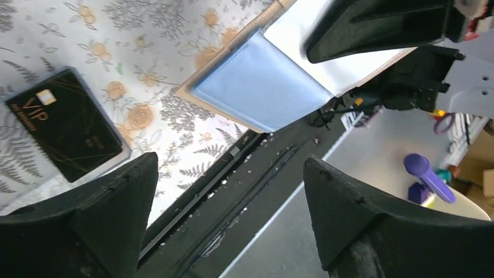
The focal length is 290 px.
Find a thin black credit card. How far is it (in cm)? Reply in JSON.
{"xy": [59, 114], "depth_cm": 23.6}
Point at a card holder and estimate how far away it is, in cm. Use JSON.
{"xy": [257, 86], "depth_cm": 20.6}
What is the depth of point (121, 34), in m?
0.292
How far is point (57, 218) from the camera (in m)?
0.064
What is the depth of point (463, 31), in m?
0.156
